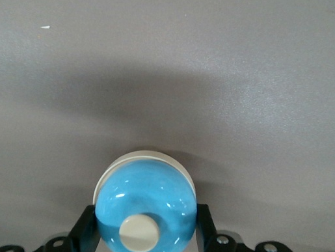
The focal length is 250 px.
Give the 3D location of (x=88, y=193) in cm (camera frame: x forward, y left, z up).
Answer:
(18.5, 5.9, -5.0)

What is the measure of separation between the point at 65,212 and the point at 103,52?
121 mm

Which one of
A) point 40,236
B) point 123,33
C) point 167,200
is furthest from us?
point 40,236

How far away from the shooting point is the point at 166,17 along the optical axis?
165 millimetres

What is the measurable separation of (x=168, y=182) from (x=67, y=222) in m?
0.105

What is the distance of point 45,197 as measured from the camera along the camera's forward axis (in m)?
0.188

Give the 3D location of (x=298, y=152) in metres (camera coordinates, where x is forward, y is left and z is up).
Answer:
(0.170, -0.088, -0.018)

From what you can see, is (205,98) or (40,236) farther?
(40,236)

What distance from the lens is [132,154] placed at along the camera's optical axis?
0.155 m

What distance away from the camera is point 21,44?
0.174m

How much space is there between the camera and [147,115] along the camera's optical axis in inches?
6.86

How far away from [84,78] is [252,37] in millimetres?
116

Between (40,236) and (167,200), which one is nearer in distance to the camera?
(167,200)

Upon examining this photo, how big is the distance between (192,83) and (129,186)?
0.264 feet

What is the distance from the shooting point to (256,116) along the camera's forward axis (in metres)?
0.169

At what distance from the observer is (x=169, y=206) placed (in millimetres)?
127

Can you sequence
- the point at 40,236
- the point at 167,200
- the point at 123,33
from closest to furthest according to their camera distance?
the point at 167,200, the point at 123,33, the point at 40,236

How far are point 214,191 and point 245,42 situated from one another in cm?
10.3

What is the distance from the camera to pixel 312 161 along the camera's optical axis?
170 mm

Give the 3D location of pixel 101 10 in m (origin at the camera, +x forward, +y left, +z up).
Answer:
(0.167, 0.045, 0.078)

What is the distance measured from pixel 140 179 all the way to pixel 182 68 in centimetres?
8.0

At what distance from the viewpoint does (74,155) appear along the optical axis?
182 millimetres

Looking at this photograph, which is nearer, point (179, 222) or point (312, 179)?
point (179, 222)
